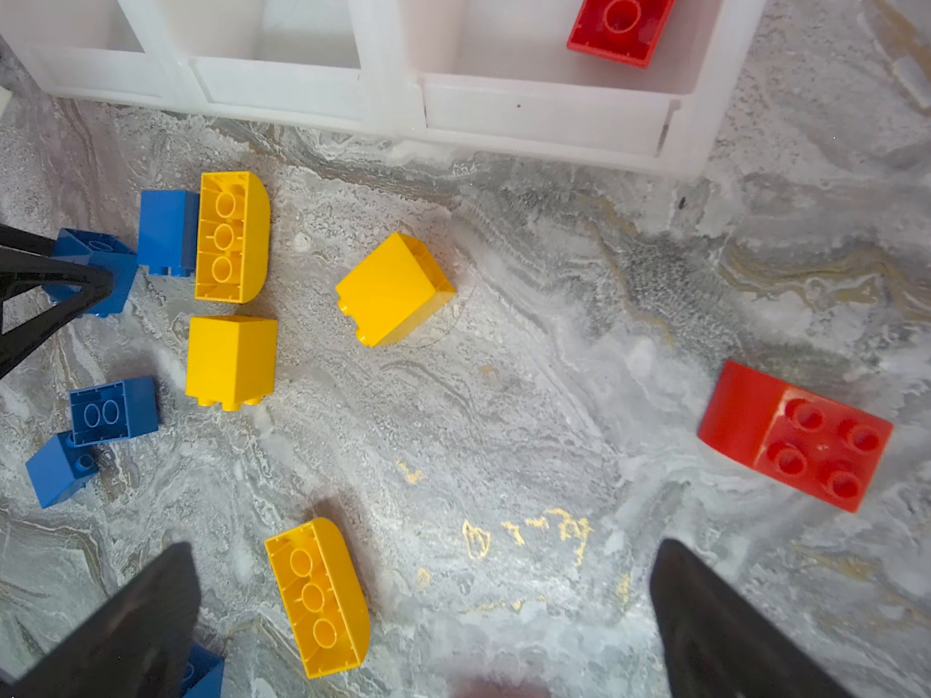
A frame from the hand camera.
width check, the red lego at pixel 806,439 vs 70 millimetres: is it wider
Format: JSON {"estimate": false}
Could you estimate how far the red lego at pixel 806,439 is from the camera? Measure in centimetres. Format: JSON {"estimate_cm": 17.1}
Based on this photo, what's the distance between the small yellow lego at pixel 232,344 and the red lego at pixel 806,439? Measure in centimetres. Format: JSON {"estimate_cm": 24.3}
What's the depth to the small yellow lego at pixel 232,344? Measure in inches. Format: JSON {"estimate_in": 9.6}
